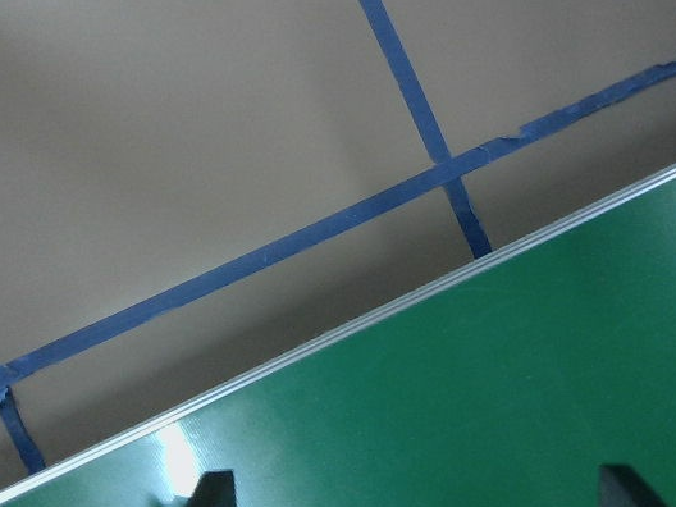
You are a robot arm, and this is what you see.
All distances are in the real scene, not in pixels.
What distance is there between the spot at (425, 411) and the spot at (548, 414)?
Around 4.8 cm.
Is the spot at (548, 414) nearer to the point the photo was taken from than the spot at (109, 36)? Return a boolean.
true
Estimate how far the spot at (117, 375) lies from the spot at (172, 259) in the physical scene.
My estimate is 6.3 cm.
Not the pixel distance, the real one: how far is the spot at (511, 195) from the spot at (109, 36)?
roughly 21.1 cm
